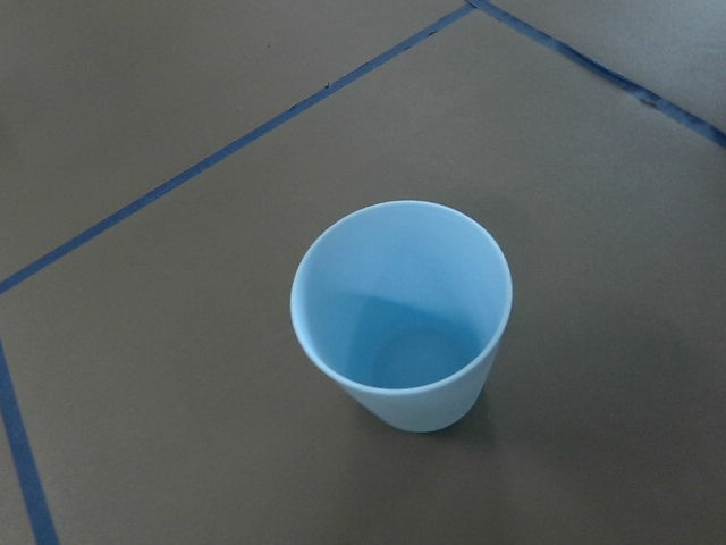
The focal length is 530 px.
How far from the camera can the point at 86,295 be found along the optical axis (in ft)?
1.038

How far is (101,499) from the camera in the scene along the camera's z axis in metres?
0.250

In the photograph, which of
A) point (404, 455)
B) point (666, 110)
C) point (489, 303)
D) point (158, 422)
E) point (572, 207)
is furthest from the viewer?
point (666, 110)

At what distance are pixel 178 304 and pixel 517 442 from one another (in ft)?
0.638

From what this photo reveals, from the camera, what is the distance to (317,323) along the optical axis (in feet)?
0.672

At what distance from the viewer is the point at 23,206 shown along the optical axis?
370 millimetres

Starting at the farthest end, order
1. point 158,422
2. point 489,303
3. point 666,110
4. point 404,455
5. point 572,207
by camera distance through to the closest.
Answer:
point 666,110 → point 572,207 → point 158,422 → point 404,455 → point 489,303

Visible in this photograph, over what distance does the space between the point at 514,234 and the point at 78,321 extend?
0.253 m

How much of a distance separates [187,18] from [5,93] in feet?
0.557

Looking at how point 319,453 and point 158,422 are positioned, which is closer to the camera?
point 319,453

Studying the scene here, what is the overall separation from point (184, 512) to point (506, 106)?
11.46 inches

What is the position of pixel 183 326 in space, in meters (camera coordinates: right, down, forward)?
(-0.100, 0.028, 0.292)

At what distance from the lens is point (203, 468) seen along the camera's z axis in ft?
0.814

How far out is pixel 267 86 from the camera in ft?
1.276

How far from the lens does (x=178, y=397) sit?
0.270m

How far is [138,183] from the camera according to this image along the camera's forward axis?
0.360 m

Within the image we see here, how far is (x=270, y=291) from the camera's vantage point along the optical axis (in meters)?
0.293

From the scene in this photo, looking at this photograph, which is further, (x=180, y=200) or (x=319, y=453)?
(x=180, y=200)

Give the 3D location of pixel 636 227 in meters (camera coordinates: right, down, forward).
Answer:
(0.141, -0.025, 0.272)

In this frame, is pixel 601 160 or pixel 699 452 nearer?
pixel 699 452

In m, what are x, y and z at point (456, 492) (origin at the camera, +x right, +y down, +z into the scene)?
(0.039, 0.091, 0.223)

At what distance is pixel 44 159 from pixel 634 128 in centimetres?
40.5

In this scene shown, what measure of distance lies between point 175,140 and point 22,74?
8.09 inches
